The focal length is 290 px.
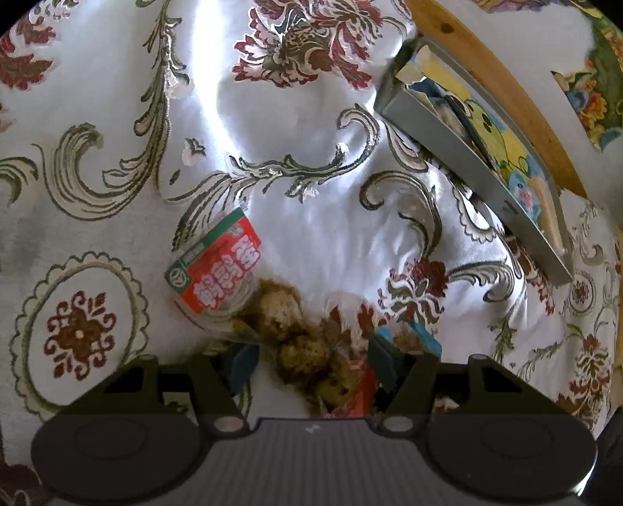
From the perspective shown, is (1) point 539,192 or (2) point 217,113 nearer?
(2) point 217,113

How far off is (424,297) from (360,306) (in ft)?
0.215

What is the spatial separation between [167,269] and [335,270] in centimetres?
10.3

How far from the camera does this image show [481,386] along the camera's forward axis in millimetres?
70

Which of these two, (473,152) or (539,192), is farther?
(539,192)

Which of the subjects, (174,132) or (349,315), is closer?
(174,132)

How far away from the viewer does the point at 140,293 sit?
122mm

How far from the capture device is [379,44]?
0.695ft

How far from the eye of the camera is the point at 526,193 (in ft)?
0.927

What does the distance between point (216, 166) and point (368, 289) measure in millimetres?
125

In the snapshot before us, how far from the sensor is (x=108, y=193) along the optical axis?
118 millimetres

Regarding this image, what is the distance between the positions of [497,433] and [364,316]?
14.2 cm

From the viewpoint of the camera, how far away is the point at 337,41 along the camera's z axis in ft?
0.618

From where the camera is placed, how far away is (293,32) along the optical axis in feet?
0.551

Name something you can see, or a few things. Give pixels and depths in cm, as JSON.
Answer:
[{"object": "grey tray", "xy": [459, 148], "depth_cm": 23.0}]

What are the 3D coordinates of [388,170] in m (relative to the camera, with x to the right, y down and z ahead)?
(0.047, -0.063, 0.170)

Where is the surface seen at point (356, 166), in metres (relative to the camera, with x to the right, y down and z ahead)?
(0.026, -0.065, 0.172)

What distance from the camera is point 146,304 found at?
0.121 m
